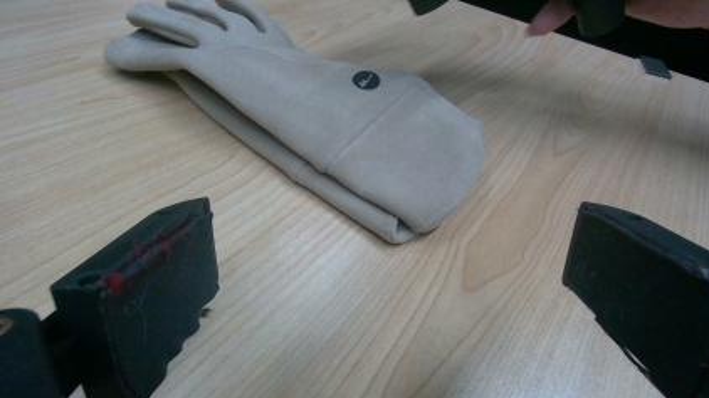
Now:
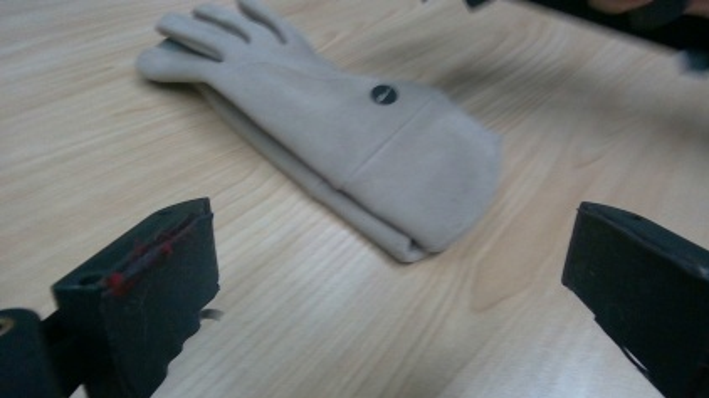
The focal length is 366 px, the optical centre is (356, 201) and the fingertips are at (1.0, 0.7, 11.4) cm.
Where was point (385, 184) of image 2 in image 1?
[370, 165]
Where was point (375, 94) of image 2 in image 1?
[358, 79]
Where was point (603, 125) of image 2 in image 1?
[577, 118]
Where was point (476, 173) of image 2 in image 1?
[462, 155]
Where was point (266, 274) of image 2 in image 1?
[246, 258]
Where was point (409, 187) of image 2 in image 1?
[395, 168]
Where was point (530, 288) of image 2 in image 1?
[520, 266]
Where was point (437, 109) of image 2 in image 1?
[420, 95]
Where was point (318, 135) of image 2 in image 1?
[300, 117]
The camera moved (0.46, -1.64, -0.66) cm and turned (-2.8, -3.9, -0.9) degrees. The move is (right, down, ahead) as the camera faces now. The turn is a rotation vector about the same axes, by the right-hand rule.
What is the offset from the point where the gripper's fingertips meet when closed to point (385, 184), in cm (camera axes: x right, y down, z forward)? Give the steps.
Same point in image 1: (370, 165)
Lens distortion: small
With the camera's turn undone = (370, 165) rotated by (2.8, 3.9, 0.9) degrees = (396, 147)
Parallax in y = 147 − 184 = -37 px
Pixels from centre = 147 − 201 = -54 px
Depth = (focal length × move down − pixels from centre × move ahead) / parallax = (366 × (-1.64) − (-54) × (-0.66)) / (-37) = (-600.24 − 35.64) / (-37) = -635.88 / (-37) = 17.2 cm
Right of the camera = (x − centre x) × depth / focal length = (385 − 356) × 17.2 / 366 = 1.4 cm
Down from the camera = (y − centre y) × depth / focal length = (184 − 201) × 17.2 / 366 = -0.8 cm
Offset = (right, down, depth) − fingertips = (1.4, -0.8, 17.2) − (1.0, 0.7, 11.4) = (0.4, -1.5, 5.8) cm
Would closing now pinch that exact spot? no
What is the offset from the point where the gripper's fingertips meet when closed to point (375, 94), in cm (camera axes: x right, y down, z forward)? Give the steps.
Same point in image 1: (358, 79)
Lens distortion: small
With the camera's turn undone = (358, 79) rotated by (2.8, 3.9, 0.9) degrees = (385, 59)
Parallax in y = 59 − 94 = -35 px
Pixels from centre = 59 − 201 = -142 px
Depth = (focal length × move down − pixels from centre × move ahead) / parallax = (366 × (-1.64) − (-142) × (-0.66)) / (-35) = (-600.24 − 93.72) / (-35) = -693.96 / (-35) = 19.8 cm
Right of the camera = (x − centre x) × depth / focal length = (375 − 356) × 19.8 / 366 = 1.0 cm
Down from the camera = (y − centre y) × depth / focal length = (94 − 201) × 19.8 / 366 = -5.8 cm
Offset = (right, down, depth) − fingertips = (1.0, -5.8, 19.8) − (1.0, 0.7, 11.4) = (0.0, -6.5, 8.4) cm
Would closing now pinch that exact spot? no
